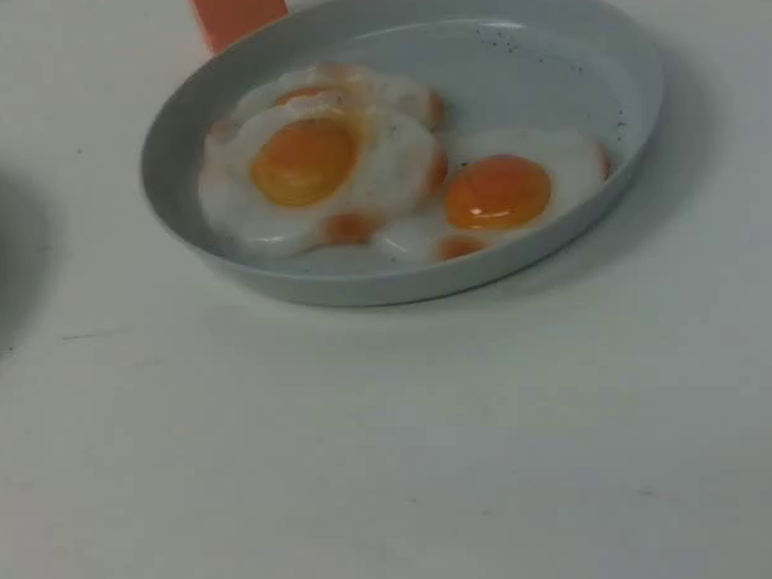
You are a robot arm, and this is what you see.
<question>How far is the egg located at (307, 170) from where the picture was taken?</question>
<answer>Maybe 0.391 m.</answer>
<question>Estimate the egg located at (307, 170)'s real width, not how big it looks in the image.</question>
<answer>That'd be about 0.092 m.</answer>
